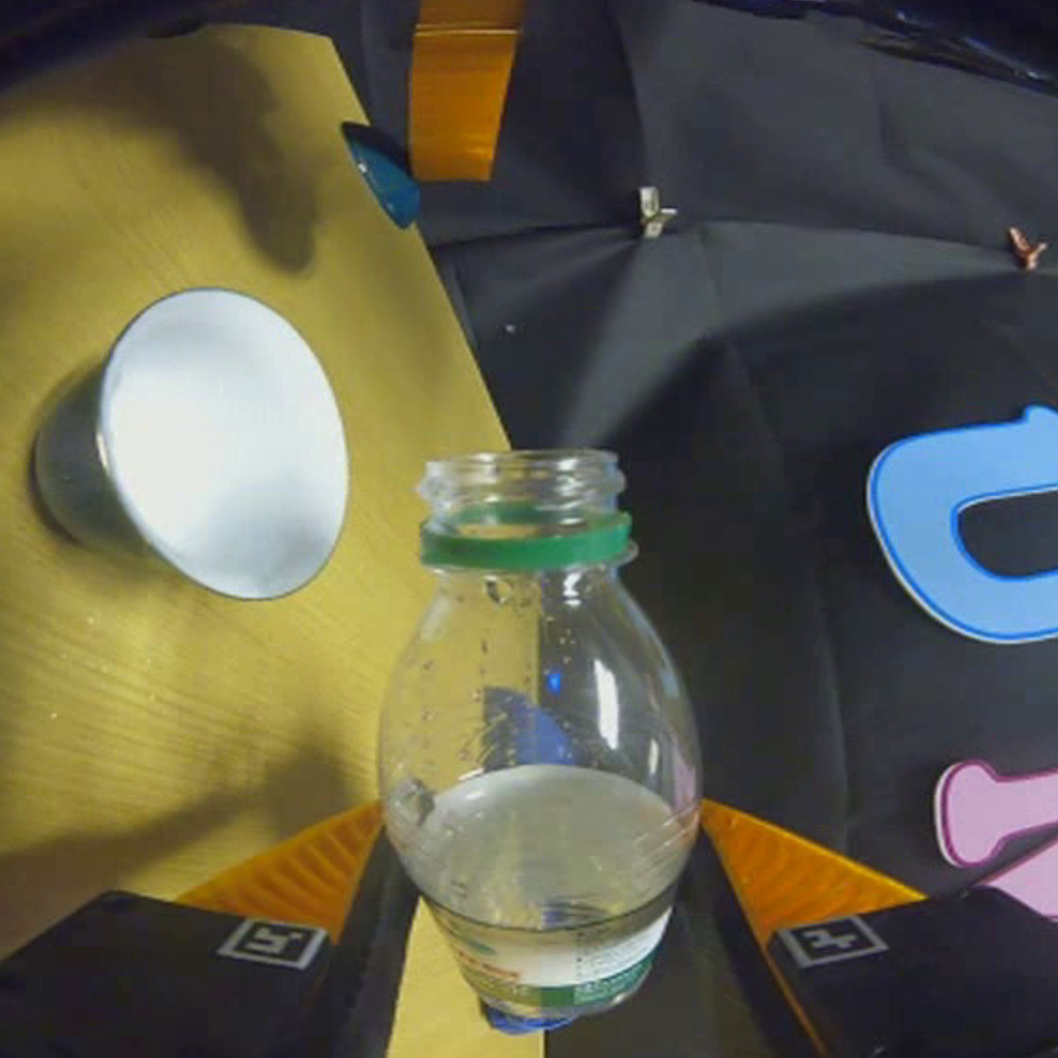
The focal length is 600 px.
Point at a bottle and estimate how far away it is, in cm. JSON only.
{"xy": [536, 716], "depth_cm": 8.8}
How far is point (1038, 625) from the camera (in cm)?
42.9
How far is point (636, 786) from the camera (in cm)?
9.2
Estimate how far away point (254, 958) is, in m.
0.061
